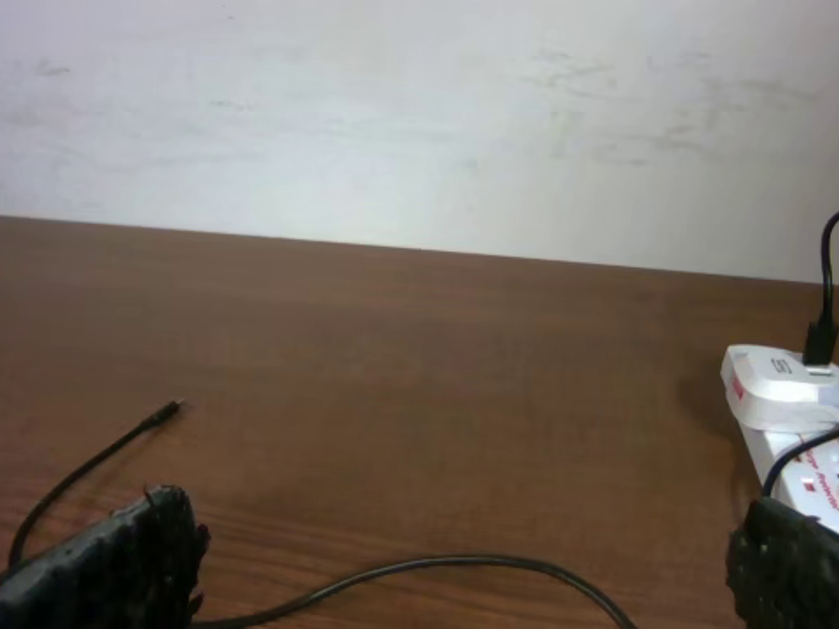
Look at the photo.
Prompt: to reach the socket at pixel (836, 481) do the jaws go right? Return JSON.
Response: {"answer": true}

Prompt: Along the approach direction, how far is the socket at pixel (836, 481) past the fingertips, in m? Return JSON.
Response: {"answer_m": 0.170}

